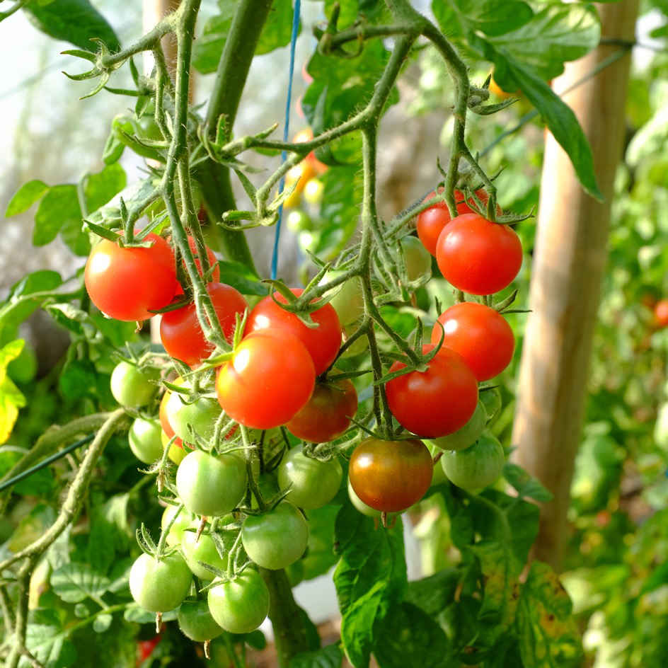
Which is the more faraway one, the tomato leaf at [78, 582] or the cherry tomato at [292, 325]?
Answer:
The tomato leaf is deeper.
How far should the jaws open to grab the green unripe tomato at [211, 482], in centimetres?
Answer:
roughly 2 cm
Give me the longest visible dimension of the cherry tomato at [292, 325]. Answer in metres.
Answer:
Estimated 0.03 m.
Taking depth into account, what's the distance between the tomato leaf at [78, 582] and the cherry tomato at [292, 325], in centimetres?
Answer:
Roughly 25 cm.
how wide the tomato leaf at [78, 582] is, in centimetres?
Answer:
Approximately 2 cm.
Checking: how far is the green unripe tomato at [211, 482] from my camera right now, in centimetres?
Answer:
The camera is 36 cm from the green unripe tomato at [211, 482].
